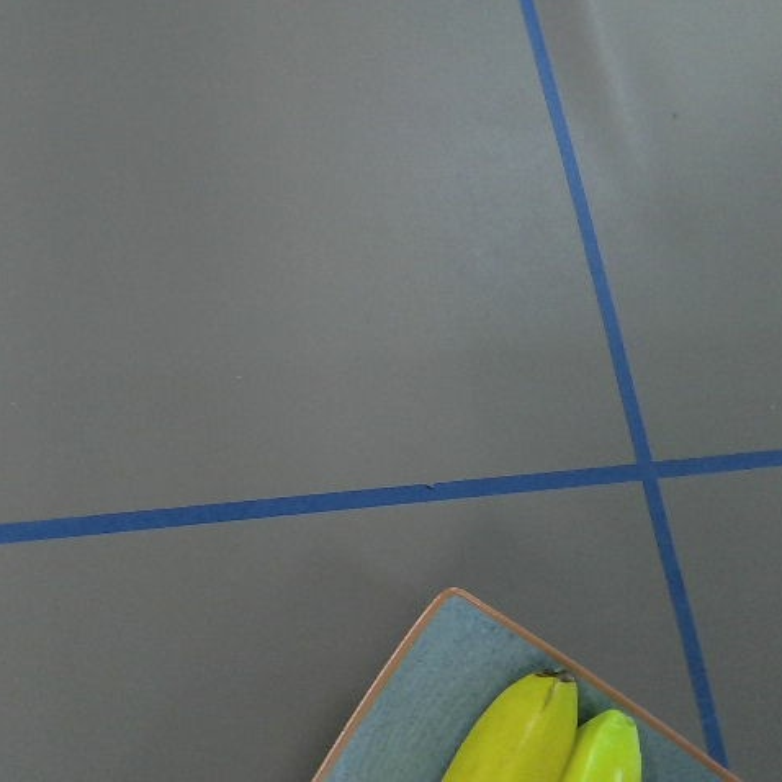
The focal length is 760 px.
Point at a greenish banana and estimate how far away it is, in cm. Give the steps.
Location: (606, 756)
Endpoints: (575, 745), (638, 745)
Apparent size = 638 - 575 = 63 px
True size ≈ 2.9 cm
Depth = focal length · true size / apparent size = 760 · 2.9 / 63 = 35.0 cm
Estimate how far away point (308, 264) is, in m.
0.458
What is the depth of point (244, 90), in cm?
48.9
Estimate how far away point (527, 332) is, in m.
0.467
